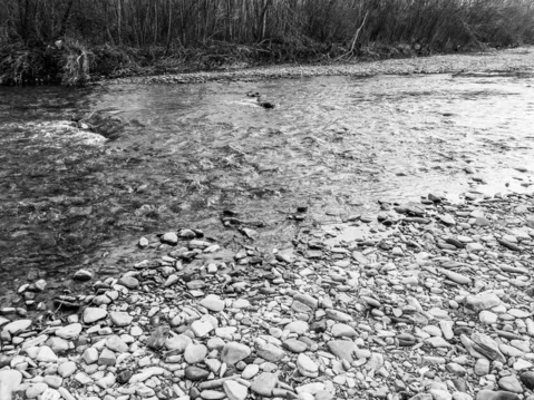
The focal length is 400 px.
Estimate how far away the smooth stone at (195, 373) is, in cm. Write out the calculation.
Endpoints: (184, 372), (209, 372)
Real size ≈ 15.8 cm
Size in the image = 209 - 184 = 25 px
Depth = focal length × real size / size in the image = 400 × 15.8 / 25 = 252.8 cm
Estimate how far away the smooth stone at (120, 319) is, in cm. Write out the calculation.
Endpoints: (109, 318), (133, 318)
Real size ≈ 18.0 cm
Size in the image = 133 - 109 = 24 px
Depth = focal length × real size / size in the image = 400 × 18.0 / 24 = 300.0 cm
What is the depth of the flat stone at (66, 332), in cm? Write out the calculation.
Endpoints: (54, 334), (82, 326)
Real size ≈ 20.6 cm
Size in the image = √((82 - 54)² + (334 - 326)²) = 29 px
Depth = focal length × real size / size in the image = 400 × 20.6 / 29 = 284.1 cm
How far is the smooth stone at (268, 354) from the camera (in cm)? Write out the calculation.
Endpoints: (256, 346), (283, 358)
Real size ≈ 19.5 cm
Size in the image = √((283 - 256)² + (358 - 346)²) = 30 px
Depth = focal length × real size / size in the image = 400 × 19.5 / 30 = 260.0 cm
